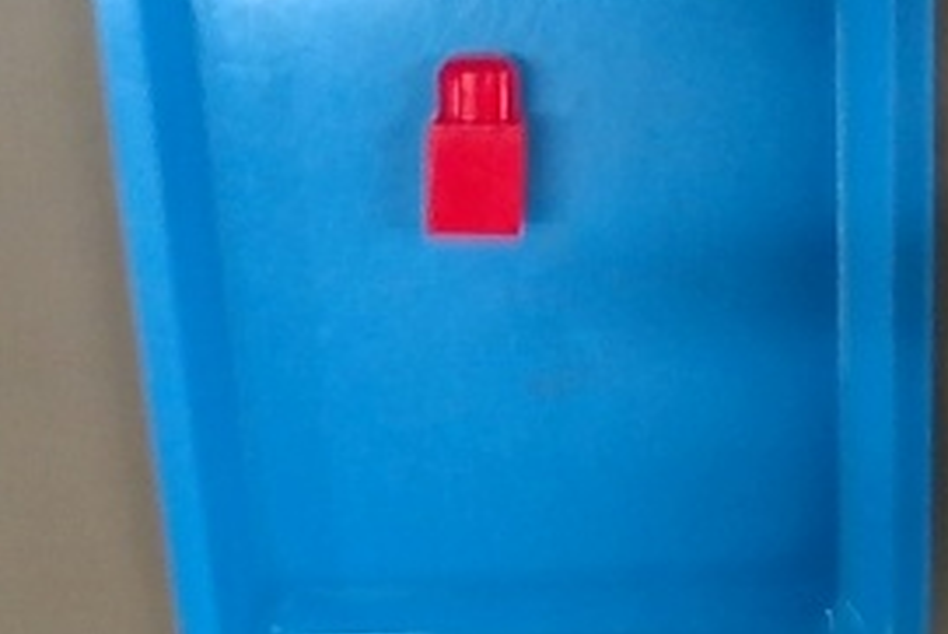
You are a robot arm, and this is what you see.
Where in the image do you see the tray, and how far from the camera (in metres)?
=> (152,295), 0.462 meters
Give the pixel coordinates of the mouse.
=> Not in the image.
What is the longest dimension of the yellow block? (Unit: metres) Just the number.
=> Not visible.
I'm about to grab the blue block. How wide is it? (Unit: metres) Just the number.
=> Not found.
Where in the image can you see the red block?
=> (477,145)
